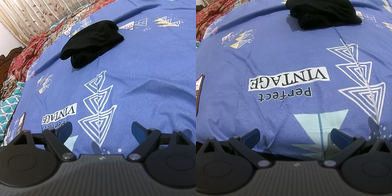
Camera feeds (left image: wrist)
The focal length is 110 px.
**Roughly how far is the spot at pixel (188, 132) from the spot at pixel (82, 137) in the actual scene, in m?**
0.189 m

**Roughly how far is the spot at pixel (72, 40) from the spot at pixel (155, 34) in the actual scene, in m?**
0.316 m

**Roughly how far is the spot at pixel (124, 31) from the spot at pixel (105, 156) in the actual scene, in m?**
0.452 m

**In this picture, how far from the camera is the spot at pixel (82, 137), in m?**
0.216 m

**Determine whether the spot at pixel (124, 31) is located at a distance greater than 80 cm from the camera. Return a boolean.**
false

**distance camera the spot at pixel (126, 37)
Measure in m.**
0.341 m

